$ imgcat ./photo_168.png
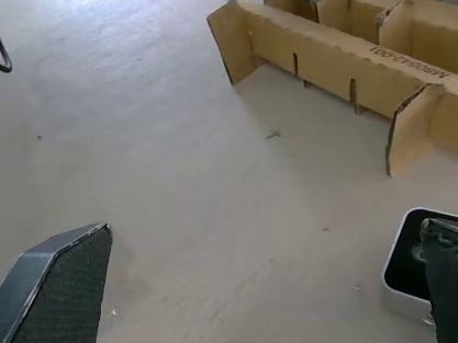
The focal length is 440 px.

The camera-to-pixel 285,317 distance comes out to 7.4 inches.
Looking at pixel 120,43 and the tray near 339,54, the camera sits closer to the tray near 339,54.
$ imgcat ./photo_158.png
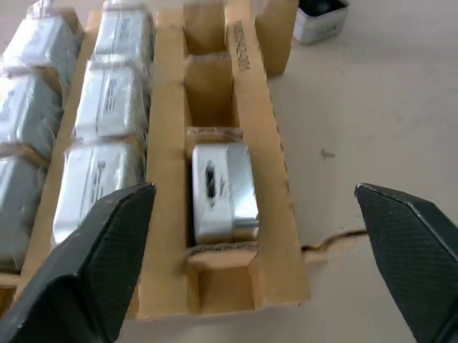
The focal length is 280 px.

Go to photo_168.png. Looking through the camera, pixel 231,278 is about 8.2 inches away.
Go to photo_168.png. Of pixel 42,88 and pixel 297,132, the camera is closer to pixel 297,132.
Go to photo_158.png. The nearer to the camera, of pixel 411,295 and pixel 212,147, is pixel 411,295.
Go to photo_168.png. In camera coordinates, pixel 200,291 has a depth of 8.1 inches.
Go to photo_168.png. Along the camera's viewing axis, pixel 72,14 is 18.5 inches out.
